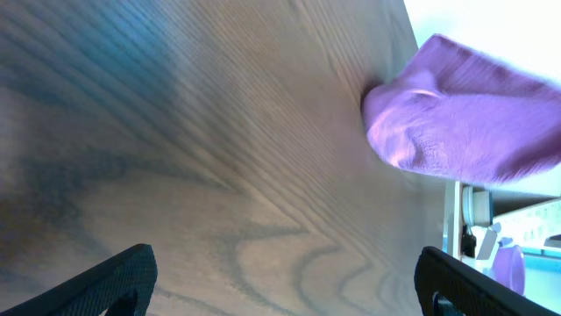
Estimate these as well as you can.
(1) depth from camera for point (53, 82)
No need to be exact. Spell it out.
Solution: twelve centimetres
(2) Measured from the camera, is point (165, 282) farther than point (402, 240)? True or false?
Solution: false
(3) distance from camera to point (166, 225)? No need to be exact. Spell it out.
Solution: sixteen centimetres
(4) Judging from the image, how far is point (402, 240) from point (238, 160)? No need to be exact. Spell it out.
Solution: forty-five centimetres
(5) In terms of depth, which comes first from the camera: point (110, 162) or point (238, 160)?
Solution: point (110, 162)
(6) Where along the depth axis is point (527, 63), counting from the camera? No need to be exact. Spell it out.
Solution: seventy centimetres
